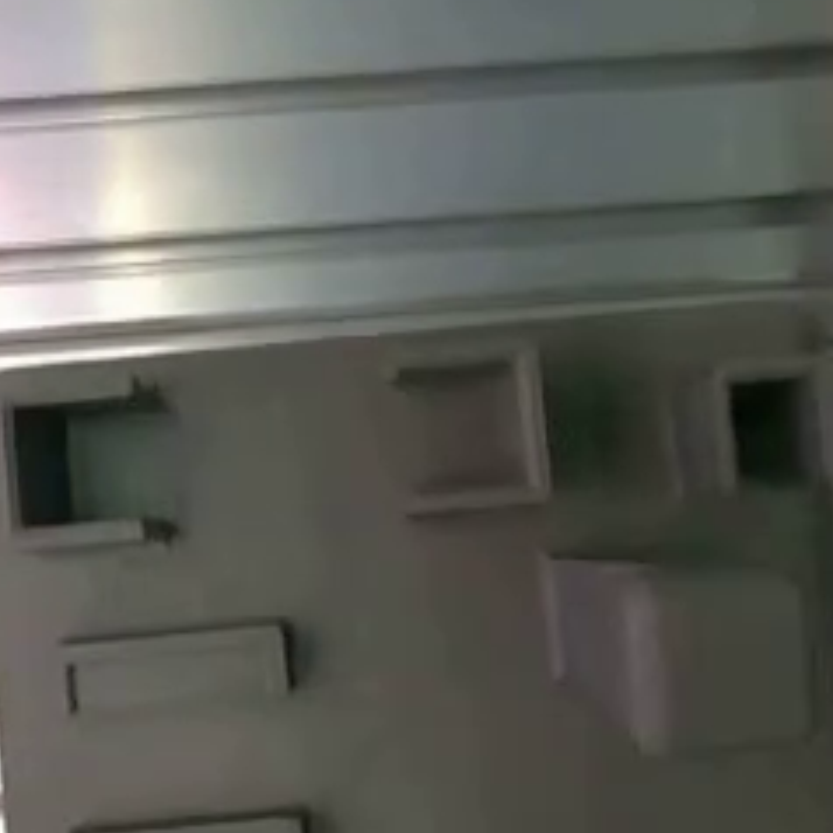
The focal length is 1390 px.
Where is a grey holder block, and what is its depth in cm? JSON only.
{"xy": [194, 666], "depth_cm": 34.2}
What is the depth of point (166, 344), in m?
0.361
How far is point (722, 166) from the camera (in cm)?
36.5
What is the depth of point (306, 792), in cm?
34.9
